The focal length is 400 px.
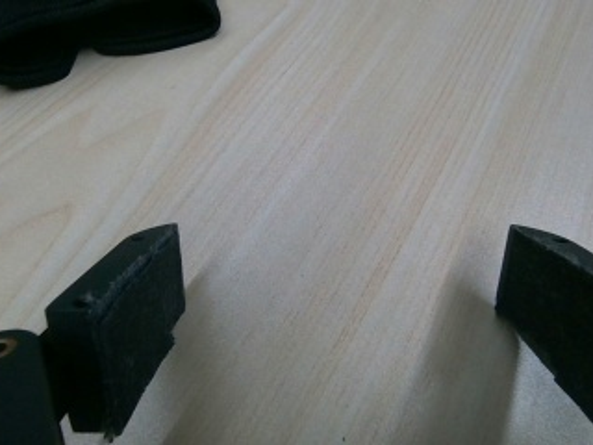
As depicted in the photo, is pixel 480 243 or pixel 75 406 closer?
pixel 75 406

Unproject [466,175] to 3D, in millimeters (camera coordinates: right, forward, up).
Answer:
(52, 122, 15)

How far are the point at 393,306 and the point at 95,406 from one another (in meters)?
0.070

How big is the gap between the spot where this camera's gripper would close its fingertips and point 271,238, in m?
0.020

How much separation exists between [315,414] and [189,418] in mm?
29

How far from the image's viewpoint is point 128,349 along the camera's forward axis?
0.221 ft

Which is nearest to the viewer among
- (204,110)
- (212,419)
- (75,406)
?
(75,406)

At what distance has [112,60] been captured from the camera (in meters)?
0.148

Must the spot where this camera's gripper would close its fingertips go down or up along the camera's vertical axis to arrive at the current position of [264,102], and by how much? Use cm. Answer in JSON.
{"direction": "up", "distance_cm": 4.8}

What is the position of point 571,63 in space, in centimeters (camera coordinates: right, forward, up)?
(10.2, 14.5, 5.8)

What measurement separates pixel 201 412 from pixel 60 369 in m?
0.041

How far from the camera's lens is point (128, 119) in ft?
0.440

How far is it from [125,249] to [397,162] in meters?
0.083

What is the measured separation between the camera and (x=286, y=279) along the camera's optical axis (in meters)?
0.108

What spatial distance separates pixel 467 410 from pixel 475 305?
26mm

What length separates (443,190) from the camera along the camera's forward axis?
120 mm

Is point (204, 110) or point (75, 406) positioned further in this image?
point (204, 110)

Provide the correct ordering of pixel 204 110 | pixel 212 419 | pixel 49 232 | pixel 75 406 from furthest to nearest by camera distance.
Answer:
pixel 204 110 > pixel 49 232 > pixel 212 419 > pixel 75 406

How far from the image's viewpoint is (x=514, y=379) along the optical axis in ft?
0.312

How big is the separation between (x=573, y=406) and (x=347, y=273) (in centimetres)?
6.1

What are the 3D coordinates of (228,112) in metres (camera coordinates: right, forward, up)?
(-0.023, 0.135, 0.037)

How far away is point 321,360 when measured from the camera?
9.8 cm

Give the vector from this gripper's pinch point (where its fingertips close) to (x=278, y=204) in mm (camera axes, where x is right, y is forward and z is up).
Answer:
(-17, 5, 13)

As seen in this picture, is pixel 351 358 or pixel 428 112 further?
pixel 428 112

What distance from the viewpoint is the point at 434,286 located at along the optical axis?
10.6cm

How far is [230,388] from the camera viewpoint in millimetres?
95

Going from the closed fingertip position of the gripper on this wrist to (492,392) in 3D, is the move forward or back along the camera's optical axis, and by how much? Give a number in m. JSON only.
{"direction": "back", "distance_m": 0.019}
